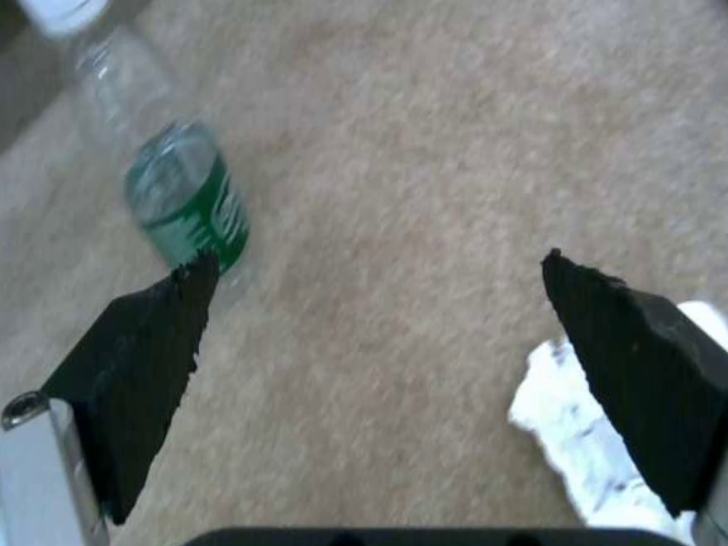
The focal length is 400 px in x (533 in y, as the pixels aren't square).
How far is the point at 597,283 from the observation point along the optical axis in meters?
0.101

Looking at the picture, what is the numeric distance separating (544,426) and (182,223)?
8.81 inches

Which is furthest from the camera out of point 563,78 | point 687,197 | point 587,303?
point 563,78

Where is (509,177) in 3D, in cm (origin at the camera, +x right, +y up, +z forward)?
(10.8, 5.4, 30.2)

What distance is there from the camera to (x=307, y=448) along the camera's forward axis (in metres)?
0.245

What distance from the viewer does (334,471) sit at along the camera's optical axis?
9.30 inches

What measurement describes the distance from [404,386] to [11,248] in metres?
0.348

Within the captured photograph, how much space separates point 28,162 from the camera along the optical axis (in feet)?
1.245

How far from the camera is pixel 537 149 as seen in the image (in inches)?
12.11

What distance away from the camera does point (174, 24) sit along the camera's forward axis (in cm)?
44.1

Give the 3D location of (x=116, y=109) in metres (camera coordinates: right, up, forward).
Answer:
(-0.125, 0.062, 0.198)

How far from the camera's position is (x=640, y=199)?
27.7 centimetres

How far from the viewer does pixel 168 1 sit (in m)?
0.467

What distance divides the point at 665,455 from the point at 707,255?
23.2cm

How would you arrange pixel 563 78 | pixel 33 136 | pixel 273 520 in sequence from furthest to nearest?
pixel 33 136, pixel 563 78, pixel 273 520

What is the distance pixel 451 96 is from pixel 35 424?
1.099 feet

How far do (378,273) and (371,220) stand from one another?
0.036 metres

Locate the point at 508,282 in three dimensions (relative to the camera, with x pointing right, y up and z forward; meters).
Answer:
(0.095, -0.004, 0.267)

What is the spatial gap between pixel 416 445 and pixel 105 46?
0.221m

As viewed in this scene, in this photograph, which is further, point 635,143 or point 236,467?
point 635,143

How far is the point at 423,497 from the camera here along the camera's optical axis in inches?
8.67

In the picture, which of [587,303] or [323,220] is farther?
[323,220]

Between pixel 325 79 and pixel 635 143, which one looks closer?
pixel 635 143
